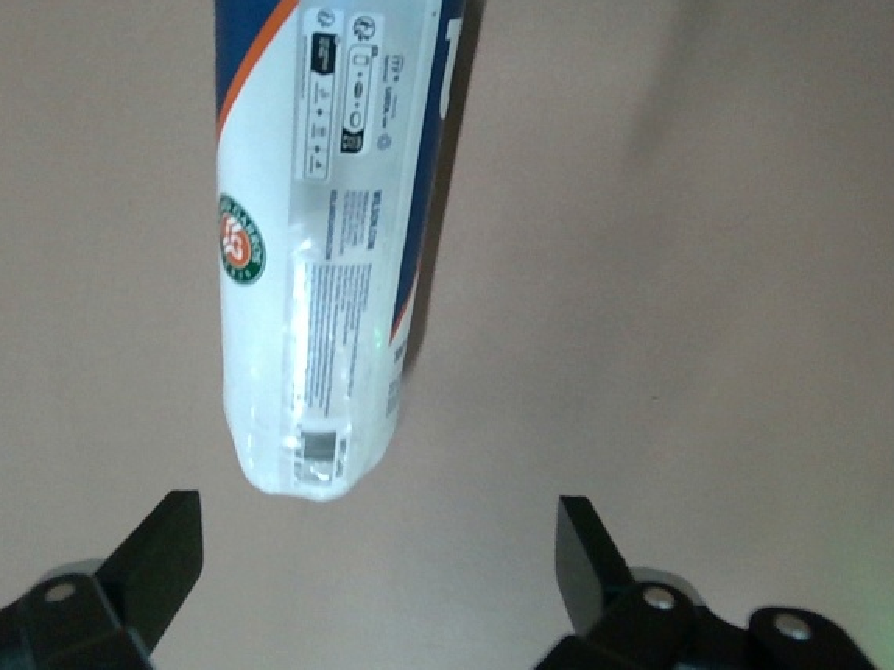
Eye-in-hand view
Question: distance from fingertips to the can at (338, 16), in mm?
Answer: 135 millimetres

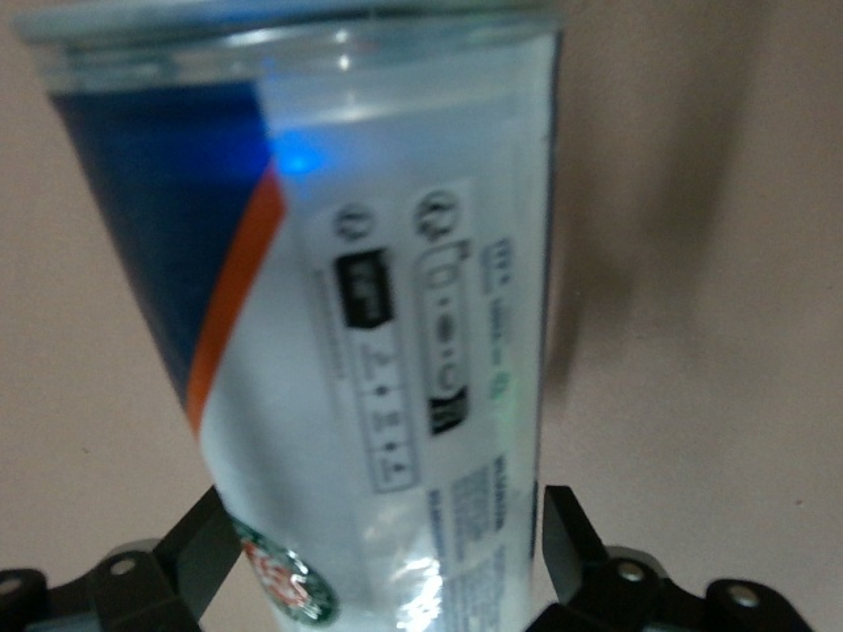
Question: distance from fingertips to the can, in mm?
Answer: 129 millimetres

